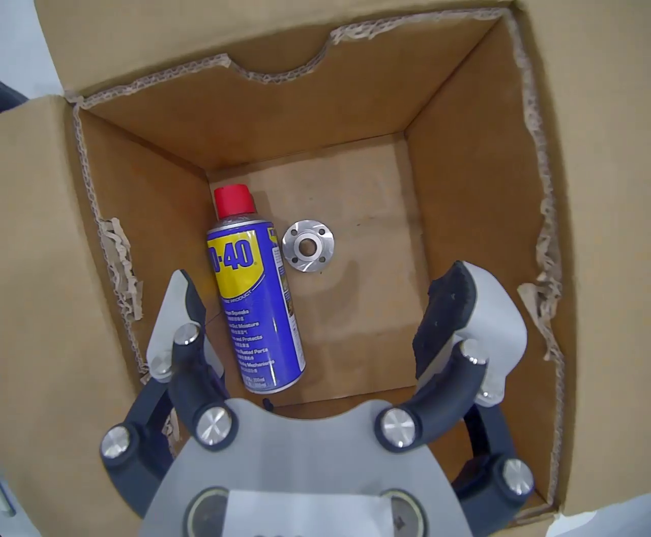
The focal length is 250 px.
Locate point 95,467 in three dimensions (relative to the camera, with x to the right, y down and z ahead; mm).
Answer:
(-130, 120, 130)

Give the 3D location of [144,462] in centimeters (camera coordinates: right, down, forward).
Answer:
(-4.6, 5.3, 6.1)

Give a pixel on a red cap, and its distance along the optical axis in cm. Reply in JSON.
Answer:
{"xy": [235, 201], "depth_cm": 21.8}

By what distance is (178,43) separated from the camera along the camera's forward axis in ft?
0.344

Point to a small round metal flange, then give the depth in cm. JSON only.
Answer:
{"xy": [308, 245], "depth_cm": 26.2}

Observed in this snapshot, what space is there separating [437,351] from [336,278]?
190 mm

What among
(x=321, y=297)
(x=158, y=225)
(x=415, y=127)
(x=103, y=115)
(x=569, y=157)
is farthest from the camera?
(x=321, y=297)

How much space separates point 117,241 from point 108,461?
0.110 meters

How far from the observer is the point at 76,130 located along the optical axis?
0.383 feet

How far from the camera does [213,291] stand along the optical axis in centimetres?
22.7

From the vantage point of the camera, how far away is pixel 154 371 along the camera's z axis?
81 mm

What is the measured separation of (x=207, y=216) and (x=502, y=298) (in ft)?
0.815

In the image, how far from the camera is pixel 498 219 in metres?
0.144

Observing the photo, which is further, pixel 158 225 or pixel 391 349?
pixel 391 349

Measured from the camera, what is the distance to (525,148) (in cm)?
11.2

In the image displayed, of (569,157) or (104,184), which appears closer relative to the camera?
(569,157)

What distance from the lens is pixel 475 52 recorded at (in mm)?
124

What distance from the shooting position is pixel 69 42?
10.1cm
